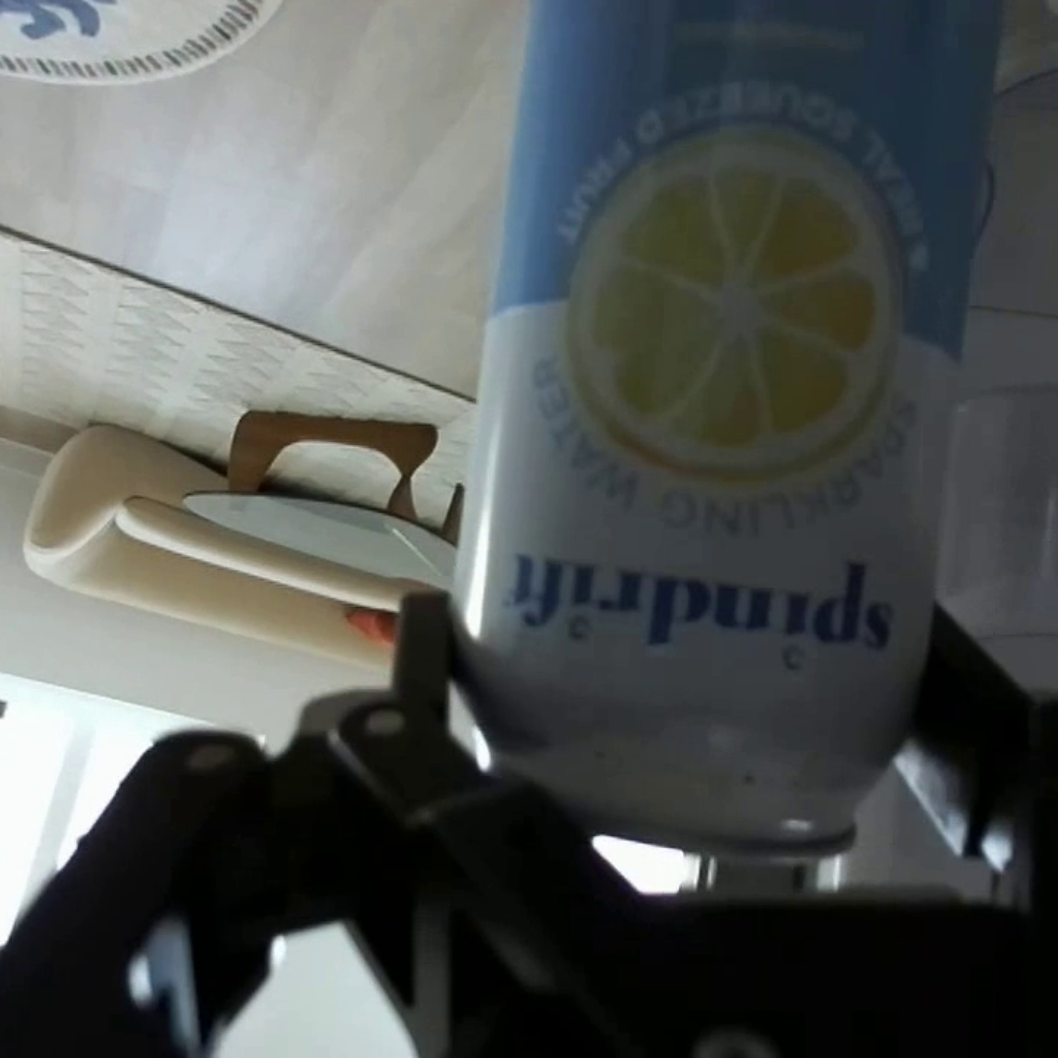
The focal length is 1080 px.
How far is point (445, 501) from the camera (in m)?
5.106
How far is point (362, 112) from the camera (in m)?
2.209
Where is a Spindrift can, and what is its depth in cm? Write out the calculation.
Pixel: (723, 335)
Opposite edges: (481, 381), (942, 435)
Apparent size = sqrt((942 - 481)^2 + (435 - 381)^2) = 464 px
True size: about 5.6 cm
Depth = focal length * true size / apparent size = 1080 * 5.6 / 464 = 13.0 cm
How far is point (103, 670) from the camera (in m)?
5.539
